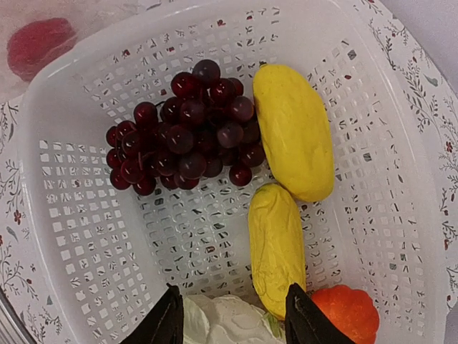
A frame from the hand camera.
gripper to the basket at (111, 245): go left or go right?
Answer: left
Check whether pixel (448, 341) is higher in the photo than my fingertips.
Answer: no
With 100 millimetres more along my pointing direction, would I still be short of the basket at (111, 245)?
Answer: no
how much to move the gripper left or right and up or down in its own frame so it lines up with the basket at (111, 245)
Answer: left by 102 millimetres and down by 50 millimetres
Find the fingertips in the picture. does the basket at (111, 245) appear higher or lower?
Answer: higher
